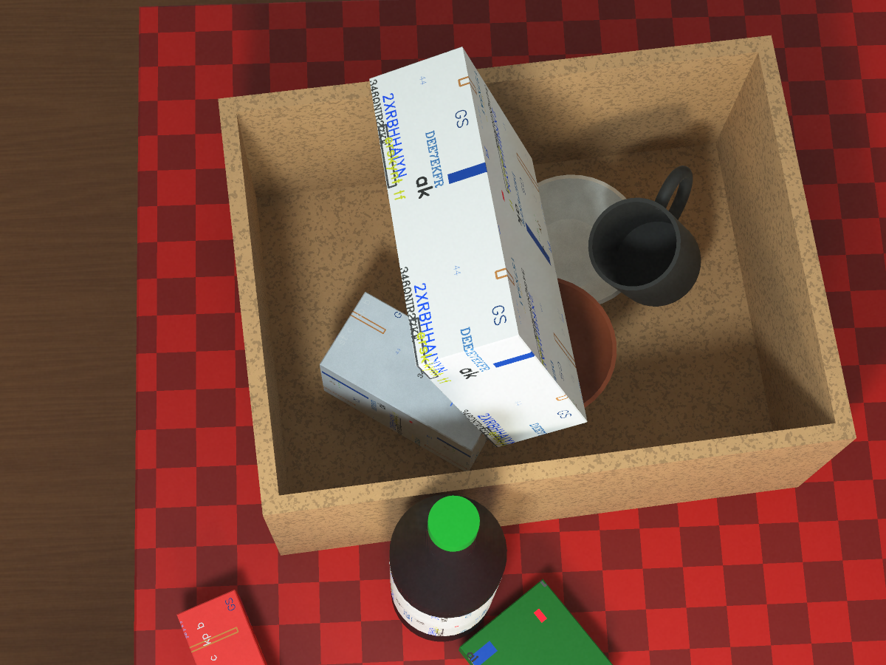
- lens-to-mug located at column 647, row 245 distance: 127 cm
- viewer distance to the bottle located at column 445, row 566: 101 cm
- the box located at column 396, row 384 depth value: 120 cm
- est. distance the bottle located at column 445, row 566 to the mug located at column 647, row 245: 37 cm
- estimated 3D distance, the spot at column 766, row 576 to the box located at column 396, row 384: 32 cm
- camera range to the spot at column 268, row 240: 132 cm
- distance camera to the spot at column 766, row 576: 125 cm
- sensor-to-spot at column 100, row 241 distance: 213 cm
